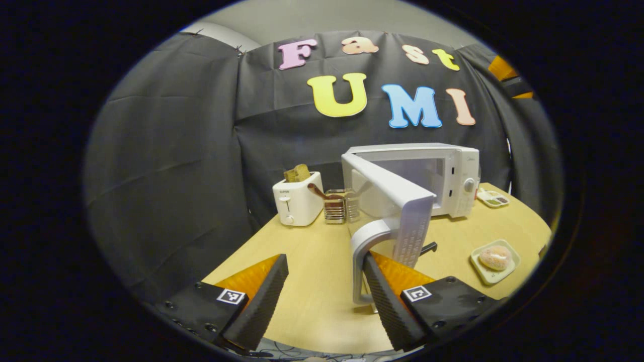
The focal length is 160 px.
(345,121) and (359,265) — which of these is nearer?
(359,265)

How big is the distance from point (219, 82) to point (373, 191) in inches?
43.87

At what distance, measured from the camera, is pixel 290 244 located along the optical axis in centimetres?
46.0

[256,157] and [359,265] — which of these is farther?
[256,157]

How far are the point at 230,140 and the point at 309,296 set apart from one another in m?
0.922

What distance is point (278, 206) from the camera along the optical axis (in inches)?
21.80

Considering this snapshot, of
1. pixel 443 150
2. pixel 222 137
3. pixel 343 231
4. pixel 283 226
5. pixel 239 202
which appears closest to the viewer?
pixel 443 150

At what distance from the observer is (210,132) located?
670 mm

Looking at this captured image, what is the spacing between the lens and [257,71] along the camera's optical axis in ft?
2.597

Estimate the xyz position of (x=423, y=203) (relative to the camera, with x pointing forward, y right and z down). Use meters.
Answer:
(0.103, 0.077, 0.017)

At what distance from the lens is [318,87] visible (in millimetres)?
783

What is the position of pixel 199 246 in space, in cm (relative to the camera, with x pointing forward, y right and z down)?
(56.8, -60.7, 35.2)

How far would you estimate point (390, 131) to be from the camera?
0.791 m

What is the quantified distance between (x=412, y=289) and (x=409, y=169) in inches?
20.69

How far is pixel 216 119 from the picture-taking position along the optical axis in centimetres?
69.1

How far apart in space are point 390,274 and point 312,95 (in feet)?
3.156

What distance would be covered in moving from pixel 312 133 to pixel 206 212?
0.730 metres

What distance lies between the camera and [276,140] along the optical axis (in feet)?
2.799

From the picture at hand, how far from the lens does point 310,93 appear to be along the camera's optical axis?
79.4 centimetres

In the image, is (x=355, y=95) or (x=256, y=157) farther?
(x=256, y=157)

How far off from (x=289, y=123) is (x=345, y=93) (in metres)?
0.388

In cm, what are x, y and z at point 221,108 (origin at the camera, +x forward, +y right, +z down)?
(71.1, -58.9, -50.4)

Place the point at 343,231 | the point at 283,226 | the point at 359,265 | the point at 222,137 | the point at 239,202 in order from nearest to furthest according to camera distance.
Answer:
the point at 359,265 → the point at 343,231 → the point at 283,226 → the point at 222,137 → the point at 239,202
